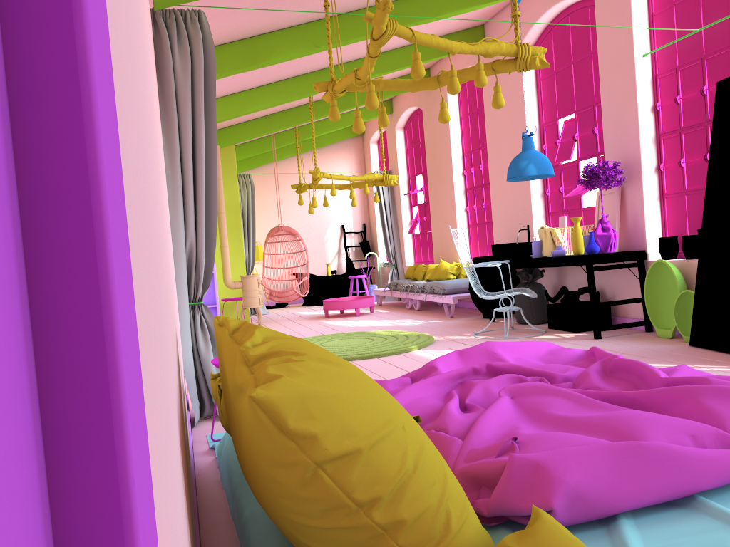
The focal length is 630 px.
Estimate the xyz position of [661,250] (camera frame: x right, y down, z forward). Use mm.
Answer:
(2853, -293, 6088)

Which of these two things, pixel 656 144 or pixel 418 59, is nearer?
pixel 418 59

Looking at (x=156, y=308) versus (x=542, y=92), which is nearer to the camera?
(x=156, y=308)

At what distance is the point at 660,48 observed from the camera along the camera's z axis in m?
6.01

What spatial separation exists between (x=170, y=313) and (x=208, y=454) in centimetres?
218

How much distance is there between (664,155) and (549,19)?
2572 mm

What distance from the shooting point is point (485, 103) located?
9.16 meters

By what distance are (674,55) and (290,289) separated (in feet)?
21.2

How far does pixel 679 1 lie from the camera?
19.3 ft

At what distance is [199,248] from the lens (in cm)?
426

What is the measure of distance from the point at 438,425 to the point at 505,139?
23.6 feet

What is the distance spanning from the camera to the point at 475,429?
2043 mm

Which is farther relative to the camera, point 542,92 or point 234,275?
point 234,275

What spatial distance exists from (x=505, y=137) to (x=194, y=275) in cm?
574

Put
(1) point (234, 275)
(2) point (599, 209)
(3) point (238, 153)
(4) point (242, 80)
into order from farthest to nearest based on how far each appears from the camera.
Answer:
(3) point (238, 153) > (1) point (234, 275) > (4) point (242, 80) > (2) point (599, 209)

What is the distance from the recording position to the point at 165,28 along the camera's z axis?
424cm

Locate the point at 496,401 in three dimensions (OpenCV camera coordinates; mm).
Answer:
(476, 437, 2288)

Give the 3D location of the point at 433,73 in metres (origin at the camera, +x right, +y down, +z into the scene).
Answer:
(1.16, -3.54, 10.81)

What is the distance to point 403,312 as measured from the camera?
10.4 metres

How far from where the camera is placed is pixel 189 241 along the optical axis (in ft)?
14.0

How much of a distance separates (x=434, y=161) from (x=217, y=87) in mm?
4684

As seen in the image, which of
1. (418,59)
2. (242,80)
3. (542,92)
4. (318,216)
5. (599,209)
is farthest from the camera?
(318,216)

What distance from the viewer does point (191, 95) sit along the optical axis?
4.32 meters
